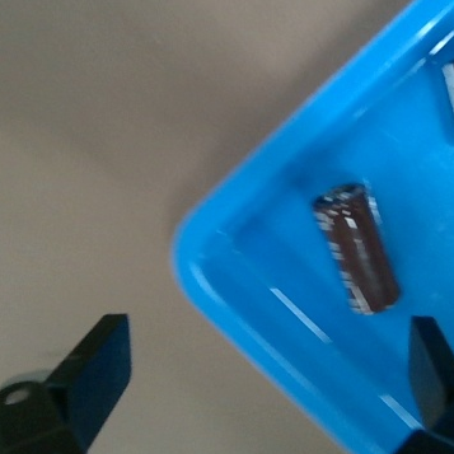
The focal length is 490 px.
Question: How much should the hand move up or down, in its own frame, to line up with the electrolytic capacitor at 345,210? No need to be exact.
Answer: up by 31mm

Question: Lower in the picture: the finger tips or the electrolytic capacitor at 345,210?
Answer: the finger tips

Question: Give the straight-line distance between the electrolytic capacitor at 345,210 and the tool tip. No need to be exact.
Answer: ~87mm

